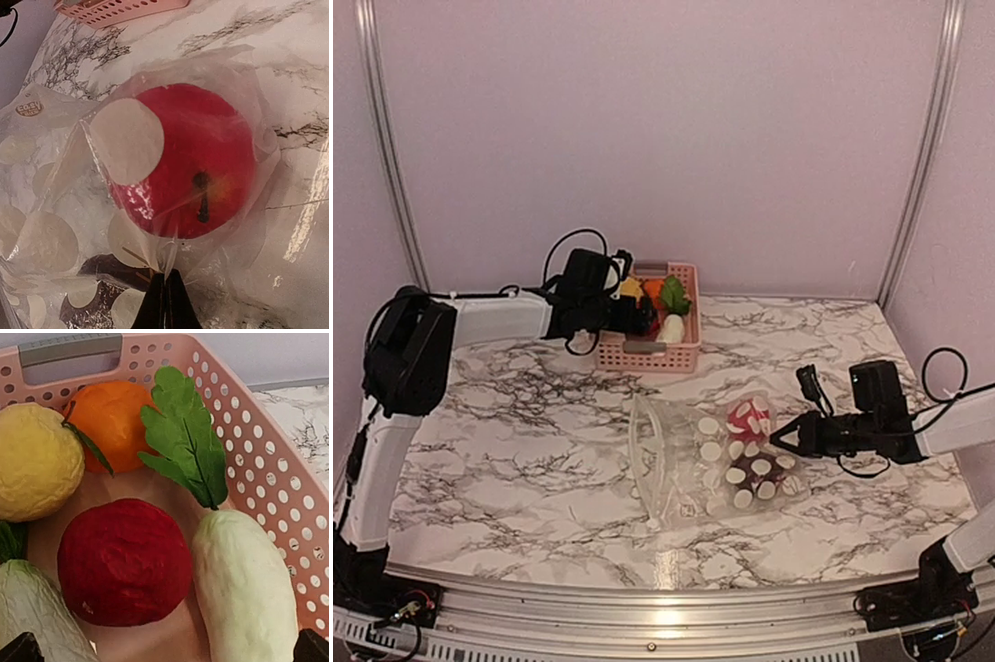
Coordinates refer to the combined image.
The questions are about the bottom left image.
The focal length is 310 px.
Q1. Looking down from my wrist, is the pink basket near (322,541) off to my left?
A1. No

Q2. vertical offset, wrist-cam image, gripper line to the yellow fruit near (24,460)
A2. 3.7 cm up

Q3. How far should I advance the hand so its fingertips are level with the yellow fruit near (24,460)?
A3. 9.1 cm

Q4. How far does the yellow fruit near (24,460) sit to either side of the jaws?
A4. 8.0 cm left

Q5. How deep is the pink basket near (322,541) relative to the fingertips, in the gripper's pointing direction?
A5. 8.1 cm

